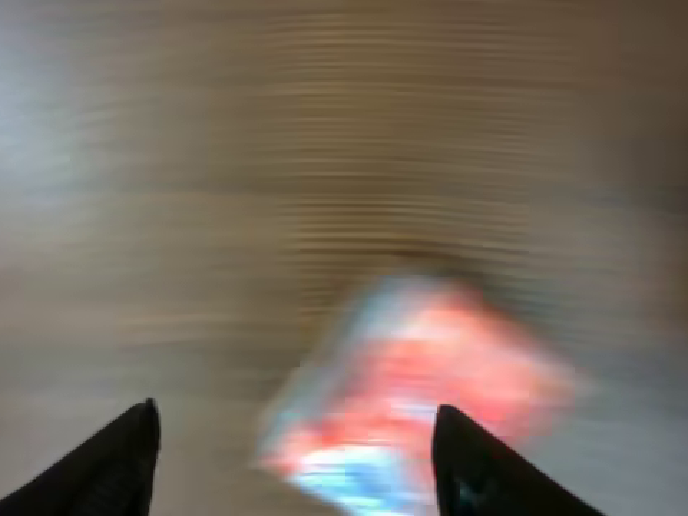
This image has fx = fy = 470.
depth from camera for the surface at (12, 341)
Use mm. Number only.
151

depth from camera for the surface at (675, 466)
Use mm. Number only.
171

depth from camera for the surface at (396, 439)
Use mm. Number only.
165

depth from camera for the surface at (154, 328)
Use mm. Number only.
152

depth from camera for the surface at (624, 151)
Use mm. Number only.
145

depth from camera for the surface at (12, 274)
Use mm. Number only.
146

